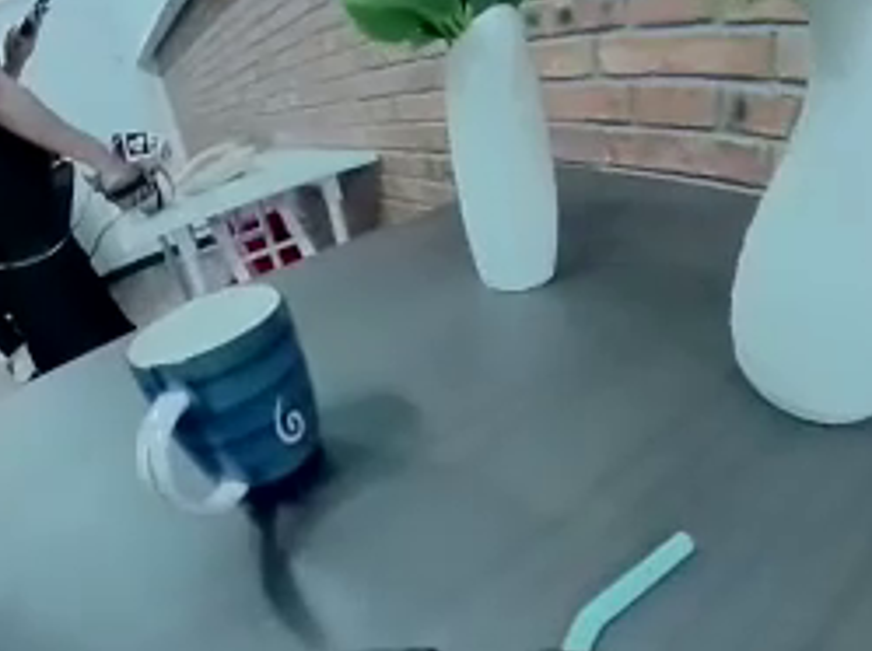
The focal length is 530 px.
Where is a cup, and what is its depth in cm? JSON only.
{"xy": [218, 369], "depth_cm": 20.7}
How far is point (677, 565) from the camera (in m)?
0.20
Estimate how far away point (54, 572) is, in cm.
24.0
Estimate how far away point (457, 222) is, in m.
0.59
